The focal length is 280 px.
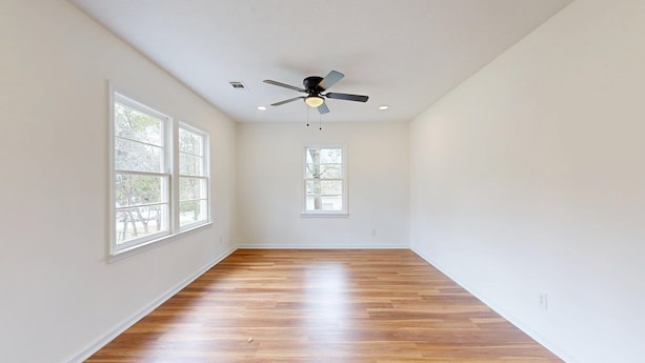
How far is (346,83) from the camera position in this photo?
350 centimetres

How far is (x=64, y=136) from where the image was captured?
1950 mm

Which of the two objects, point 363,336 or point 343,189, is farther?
point 343,189

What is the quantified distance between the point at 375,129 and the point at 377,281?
3077 millimetres

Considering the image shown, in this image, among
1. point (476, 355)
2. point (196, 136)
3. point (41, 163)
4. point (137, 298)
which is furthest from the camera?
point (196, 136)

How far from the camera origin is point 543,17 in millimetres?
2166

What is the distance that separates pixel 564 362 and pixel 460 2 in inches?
105

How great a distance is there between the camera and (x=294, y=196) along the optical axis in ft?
18.9

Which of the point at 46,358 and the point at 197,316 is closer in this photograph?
the point at 46,358

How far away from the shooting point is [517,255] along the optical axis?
2568 millimetres

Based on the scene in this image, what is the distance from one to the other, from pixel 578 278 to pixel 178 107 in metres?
4.15

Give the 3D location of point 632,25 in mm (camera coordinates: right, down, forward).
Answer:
(1767, -887, 1647)

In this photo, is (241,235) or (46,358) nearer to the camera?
(46,358)

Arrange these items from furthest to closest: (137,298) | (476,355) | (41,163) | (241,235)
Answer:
(241,235) → (137,298) → (476,355) → (41,163)

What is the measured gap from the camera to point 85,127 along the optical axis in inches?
83.6

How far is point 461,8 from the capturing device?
2065 millimetres

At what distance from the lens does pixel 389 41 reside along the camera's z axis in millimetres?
2504

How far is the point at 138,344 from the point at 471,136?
3.87m

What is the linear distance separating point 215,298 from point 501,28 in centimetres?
380

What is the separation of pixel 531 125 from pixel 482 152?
0.77 m

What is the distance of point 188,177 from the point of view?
3.90m

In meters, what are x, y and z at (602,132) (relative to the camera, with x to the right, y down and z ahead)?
(1.76, -0.31, 1.81)

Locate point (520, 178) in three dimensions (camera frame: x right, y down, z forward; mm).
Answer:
(1748, -27, 2534)
